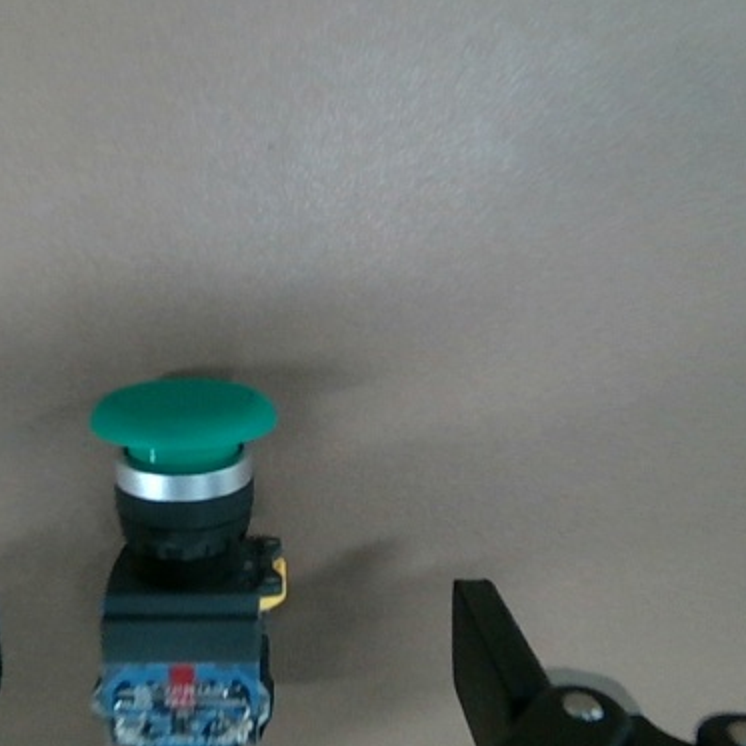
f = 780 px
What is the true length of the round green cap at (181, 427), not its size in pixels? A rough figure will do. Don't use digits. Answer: four centimetres
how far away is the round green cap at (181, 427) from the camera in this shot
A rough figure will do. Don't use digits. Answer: sixteen centimetres
